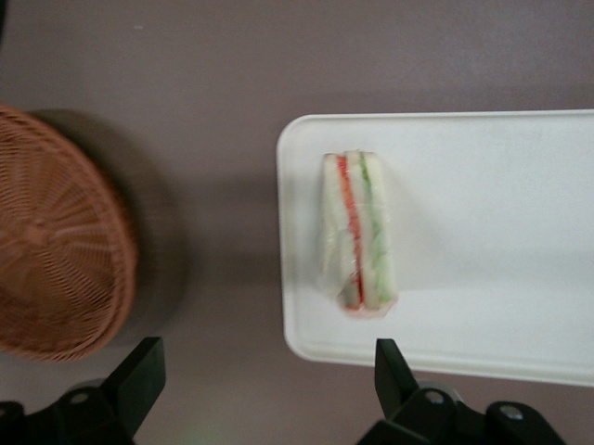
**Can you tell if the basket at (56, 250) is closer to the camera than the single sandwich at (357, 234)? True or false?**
False

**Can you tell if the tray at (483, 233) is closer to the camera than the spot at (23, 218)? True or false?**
True

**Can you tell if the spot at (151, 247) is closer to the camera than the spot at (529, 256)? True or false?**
False

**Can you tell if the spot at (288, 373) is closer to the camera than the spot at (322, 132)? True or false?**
False

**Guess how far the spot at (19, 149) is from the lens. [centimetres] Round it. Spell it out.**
Thirty-nine centimetres

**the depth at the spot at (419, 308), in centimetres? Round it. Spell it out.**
Thirty-eight centimetres

